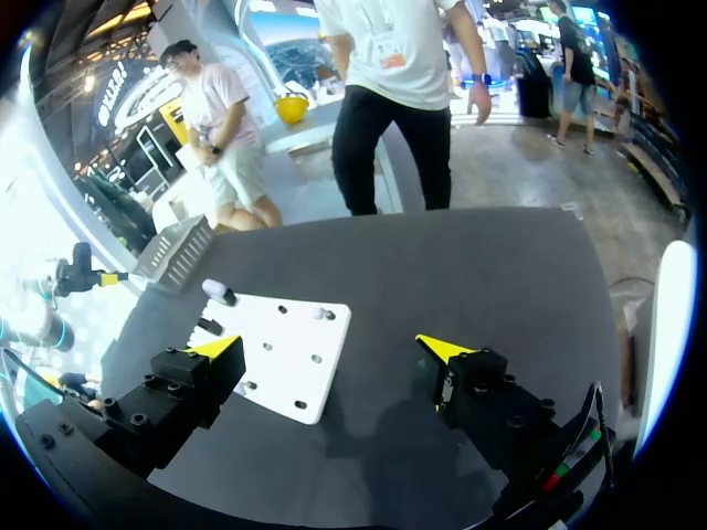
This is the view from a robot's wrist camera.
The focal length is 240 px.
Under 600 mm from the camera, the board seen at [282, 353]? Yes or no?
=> Yes
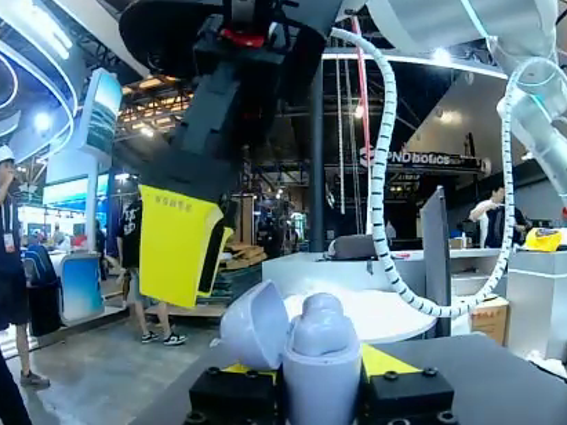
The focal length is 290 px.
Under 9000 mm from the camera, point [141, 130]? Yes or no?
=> Yes
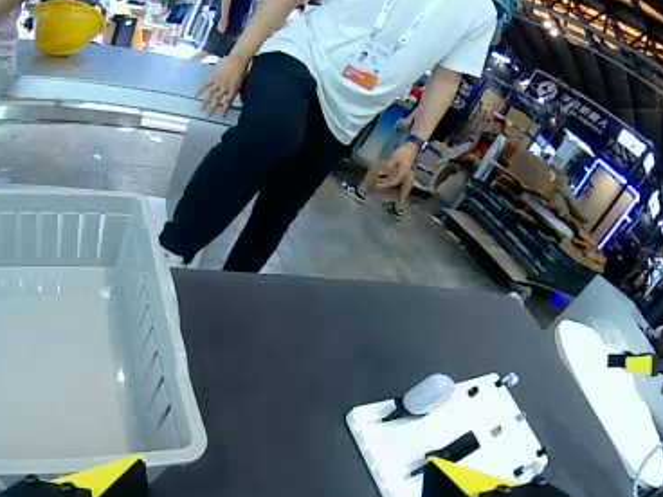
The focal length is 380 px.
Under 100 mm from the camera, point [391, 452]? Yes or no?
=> No
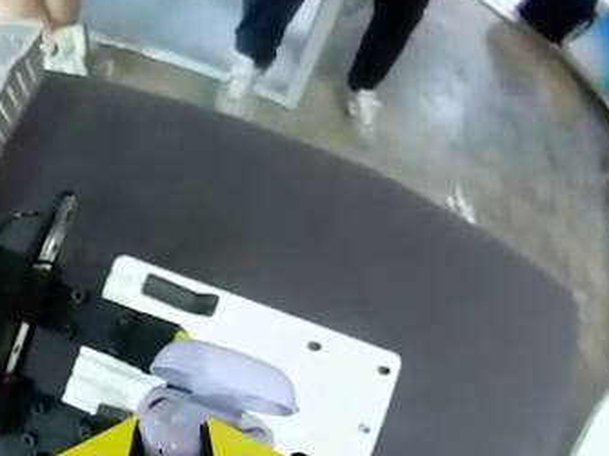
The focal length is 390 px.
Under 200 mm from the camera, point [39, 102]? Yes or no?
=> No
